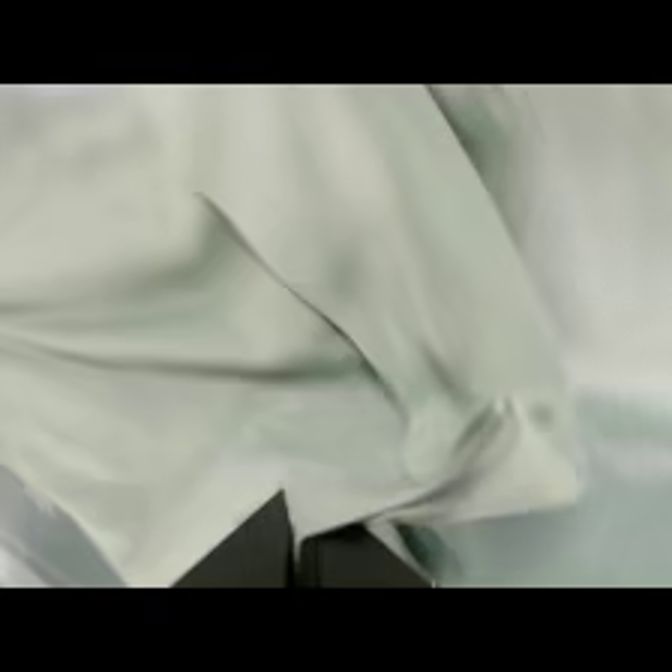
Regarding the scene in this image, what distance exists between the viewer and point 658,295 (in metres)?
0.231

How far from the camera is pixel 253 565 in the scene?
13.9 centimetres

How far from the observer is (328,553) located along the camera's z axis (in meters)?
0.149

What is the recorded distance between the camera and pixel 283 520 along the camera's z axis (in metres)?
0.167

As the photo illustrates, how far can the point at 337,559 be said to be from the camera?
14.5cm
